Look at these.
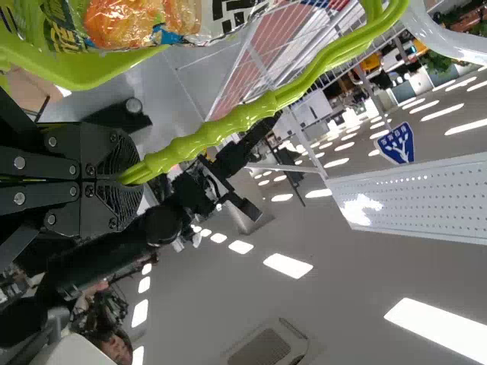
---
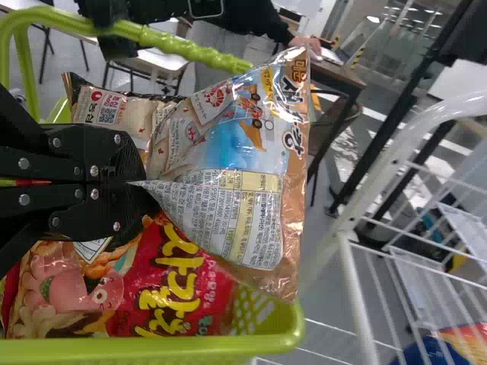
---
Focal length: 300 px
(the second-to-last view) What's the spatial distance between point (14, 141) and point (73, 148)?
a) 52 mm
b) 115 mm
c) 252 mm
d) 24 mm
d) 24 mm
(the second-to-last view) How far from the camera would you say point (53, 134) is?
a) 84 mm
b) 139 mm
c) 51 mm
b) 139 mm
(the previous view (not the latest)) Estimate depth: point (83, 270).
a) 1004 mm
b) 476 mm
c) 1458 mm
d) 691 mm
b) 476 mm
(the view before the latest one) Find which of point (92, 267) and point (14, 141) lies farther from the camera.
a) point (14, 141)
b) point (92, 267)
b) point (92, 267)
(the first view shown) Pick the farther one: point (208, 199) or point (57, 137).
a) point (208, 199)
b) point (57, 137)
a) point (208, 199)
